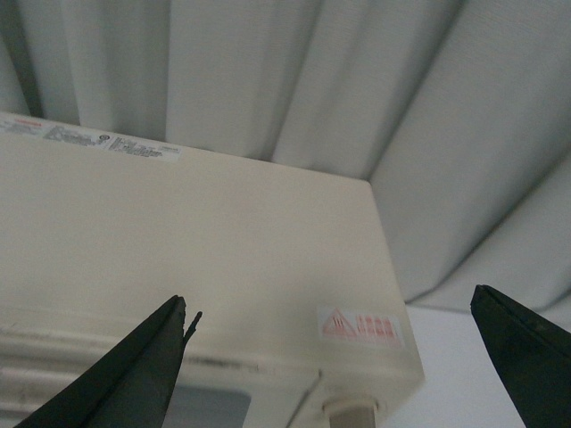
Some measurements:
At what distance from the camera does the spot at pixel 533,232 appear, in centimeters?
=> Roughly 36.4 centimeters from the viewpoint.
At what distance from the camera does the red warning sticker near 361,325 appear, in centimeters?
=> Roughly 22.1 centimeters from the viewpoint.
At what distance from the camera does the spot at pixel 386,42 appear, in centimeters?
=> Roughly 26.8 centimeters from the viewpoint.
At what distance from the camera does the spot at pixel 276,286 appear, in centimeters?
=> Roughly 22.9 centimeters from the viewpoint.
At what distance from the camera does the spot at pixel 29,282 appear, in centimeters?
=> Roughly 19.2 centimeters from the viewpoint.
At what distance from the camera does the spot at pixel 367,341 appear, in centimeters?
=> Roughly 21.3 centimeters from the viewpoint.
